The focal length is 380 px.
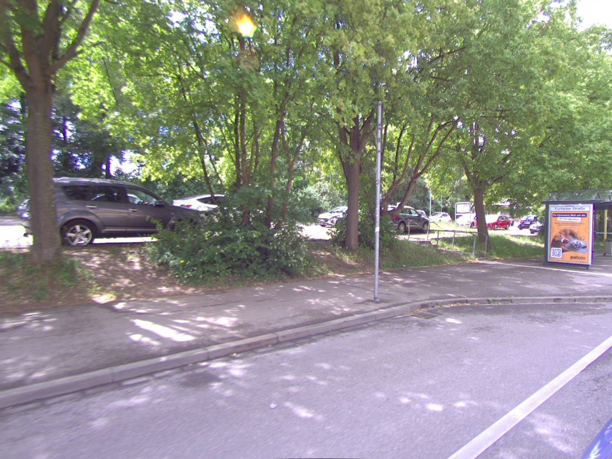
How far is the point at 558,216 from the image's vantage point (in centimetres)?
1316

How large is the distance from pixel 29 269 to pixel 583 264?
1606 centimetres

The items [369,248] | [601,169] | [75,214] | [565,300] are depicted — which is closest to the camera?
[565,300]

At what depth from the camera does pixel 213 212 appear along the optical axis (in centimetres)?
937

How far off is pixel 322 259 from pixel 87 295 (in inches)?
240

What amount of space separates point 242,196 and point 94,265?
3.23 metres

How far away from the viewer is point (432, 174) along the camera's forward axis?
836 inches

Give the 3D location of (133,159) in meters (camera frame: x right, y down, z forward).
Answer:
(-5.26, -2.06, 11.79)

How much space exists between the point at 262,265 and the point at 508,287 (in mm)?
5771

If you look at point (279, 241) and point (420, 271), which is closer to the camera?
point (279, 241)

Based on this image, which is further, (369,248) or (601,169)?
(601,169)

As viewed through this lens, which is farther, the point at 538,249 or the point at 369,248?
the point at 538,249

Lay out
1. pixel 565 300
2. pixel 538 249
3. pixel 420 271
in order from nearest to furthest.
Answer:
pixel 565 300, pixel 420 271, pixel 538 249

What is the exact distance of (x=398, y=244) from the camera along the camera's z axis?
46.2 feet

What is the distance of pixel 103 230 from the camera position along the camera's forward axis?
9.82 meters

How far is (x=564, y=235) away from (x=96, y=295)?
14.2m

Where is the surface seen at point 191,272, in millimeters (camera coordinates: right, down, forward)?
(-2406, 863, 8143)

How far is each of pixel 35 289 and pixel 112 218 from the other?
374 centimetres

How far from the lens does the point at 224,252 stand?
8.65m

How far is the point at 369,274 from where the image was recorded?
32.6ft

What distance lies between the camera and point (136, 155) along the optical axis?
11.7 meters

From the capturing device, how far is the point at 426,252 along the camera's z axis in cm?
1407

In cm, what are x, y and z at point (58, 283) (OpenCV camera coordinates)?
(-428, 90, 678)
